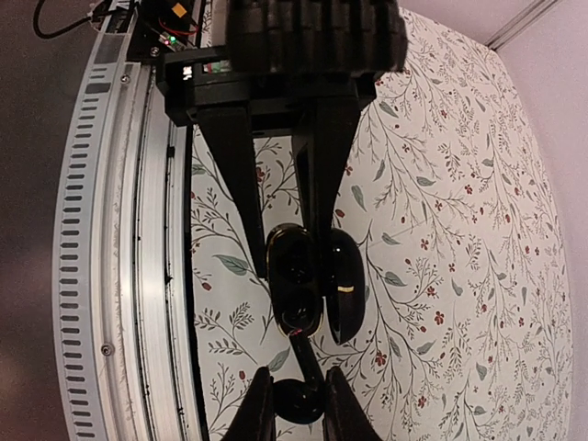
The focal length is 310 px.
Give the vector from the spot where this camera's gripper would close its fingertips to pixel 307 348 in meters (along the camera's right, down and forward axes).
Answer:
(0.003, -0.009, 0.005)

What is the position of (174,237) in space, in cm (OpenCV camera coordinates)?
(-11.0, 1.7, 26.9)

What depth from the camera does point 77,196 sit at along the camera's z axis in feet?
0.802

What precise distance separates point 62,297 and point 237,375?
174 millimetres

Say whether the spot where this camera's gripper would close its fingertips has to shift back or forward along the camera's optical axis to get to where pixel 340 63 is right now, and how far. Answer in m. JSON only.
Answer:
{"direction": "back", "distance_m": 0.044}

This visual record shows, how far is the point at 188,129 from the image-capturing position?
0.299 meters

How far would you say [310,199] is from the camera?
13.6 cm

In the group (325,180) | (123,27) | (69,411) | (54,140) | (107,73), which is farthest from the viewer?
(123,27)

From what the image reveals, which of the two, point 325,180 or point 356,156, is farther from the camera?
point 356,156

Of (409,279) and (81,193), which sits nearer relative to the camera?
(81,193)

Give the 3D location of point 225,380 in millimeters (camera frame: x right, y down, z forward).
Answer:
(-62, 145, 251)

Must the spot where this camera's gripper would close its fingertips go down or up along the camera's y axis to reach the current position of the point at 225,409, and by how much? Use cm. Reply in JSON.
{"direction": "down", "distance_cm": 11.9}

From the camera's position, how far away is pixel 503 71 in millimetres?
594

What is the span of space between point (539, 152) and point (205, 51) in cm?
73.7

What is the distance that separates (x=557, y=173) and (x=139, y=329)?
80.6 centimetres

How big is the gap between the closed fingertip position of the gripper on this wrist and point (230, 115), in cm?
9.8

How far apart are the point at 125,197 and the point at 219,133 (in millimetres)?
194

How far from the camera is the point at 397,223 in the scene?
1.159ft

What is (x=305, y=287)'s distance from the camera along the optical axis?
134mm

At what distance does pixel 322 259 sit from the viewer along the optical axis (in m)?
0.135

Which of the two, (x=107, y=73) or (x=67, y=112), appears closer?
(x=67, y=112)

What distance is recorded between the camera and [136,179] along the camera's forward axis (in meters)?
0.269

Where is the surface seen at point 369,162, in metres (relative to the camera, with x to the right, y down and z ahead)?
(0.088, -0.067, 0.362)

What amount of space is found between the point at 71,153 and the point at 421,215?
39.9 centimetres

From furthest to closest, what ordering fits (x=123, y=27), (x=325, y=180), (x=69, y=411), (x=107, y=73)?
(x=123, y=27) → (x=107, y=73) → (x=69, y=411) → (x=325, y=180)

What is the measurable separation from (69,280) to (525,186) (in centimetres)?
70.1

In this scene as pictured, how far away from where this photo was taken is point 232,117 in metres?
0.114
